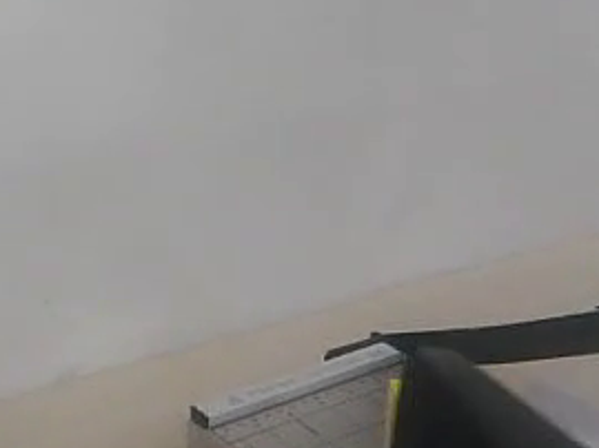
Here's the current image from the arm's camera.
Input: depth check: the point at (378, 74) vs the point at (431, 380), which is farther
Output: the point at (378, 74)
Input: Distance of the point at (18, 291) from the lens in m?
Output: roughly 0.724 m
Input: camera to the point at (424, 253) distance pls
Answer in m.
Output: roughly 0.977 m
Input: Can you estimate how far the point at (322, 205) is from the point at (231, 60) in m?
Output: roughly 0.163 m
